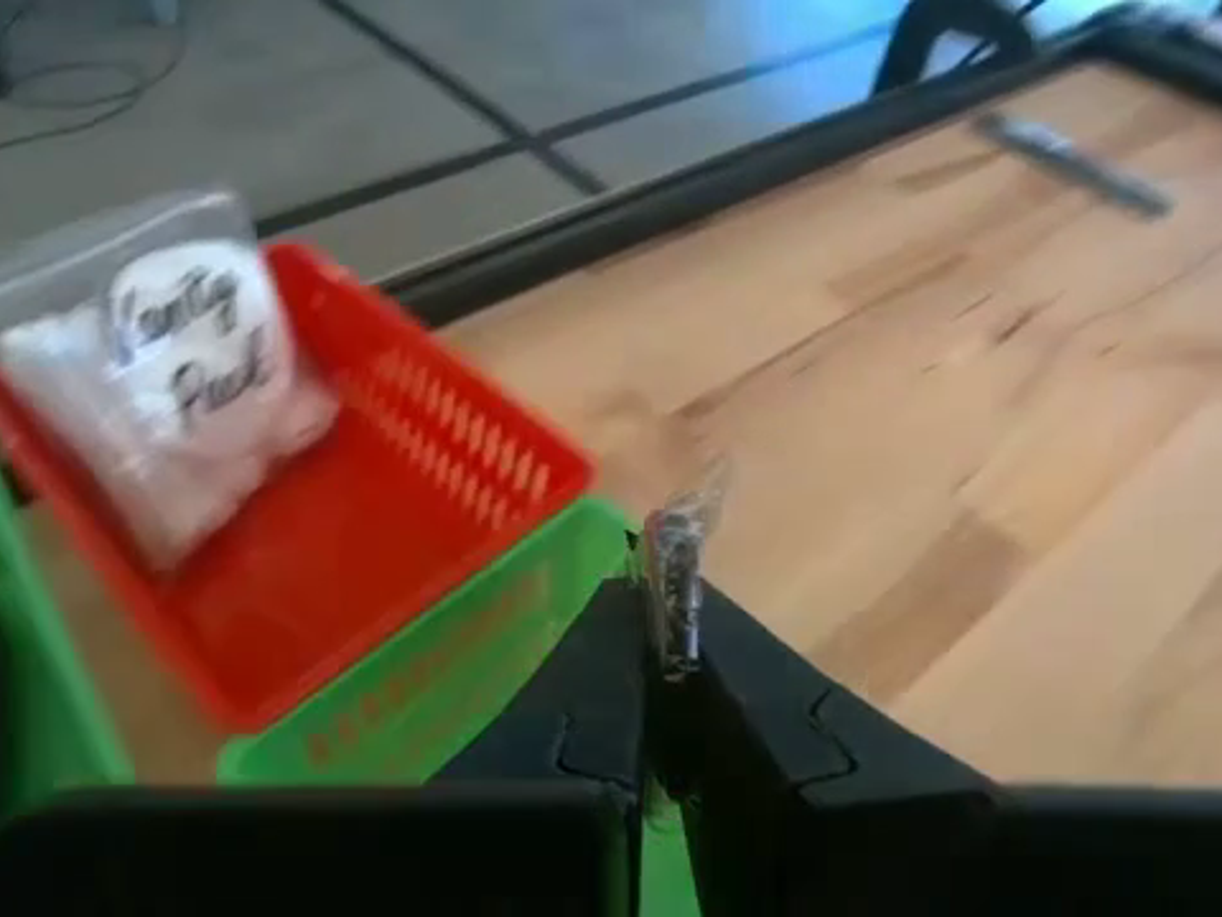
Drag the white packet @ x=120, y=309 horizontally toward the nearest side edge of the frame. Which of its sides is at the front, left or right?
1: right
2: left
2
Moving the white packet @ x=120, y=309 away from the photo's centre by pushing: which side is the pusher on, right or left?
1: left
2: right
2
